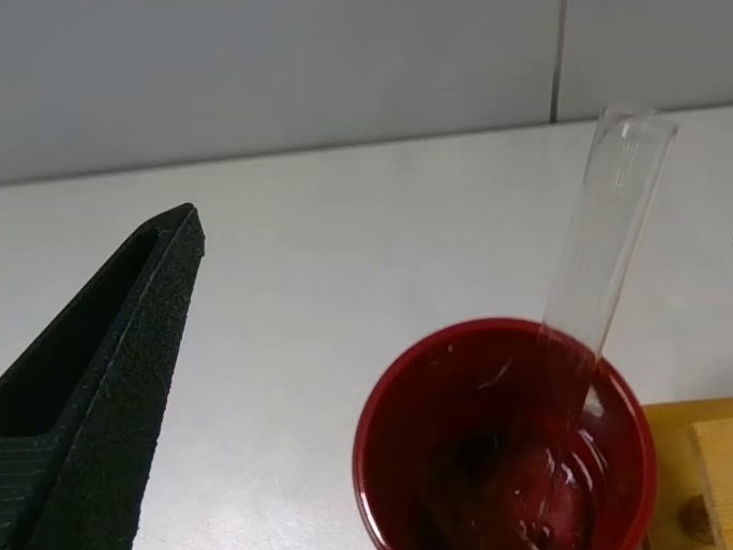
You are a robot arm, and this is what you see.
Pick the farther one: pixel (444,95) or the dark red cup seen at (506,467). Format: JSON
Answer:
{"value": "pixel (444,95)"}
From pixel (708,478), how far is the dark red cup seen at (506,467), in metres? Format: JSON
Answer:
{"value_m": 0.089}
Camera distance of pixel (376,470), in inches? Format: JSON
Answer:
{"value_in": 8.2}
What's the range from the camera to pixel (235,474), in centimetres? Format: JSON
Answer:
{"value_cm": 29.2}
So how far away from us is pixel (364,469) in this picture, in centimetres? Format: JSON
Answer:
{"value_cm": 19.6}
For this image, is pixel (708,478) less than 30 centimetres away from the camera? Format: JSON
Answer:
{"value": true}
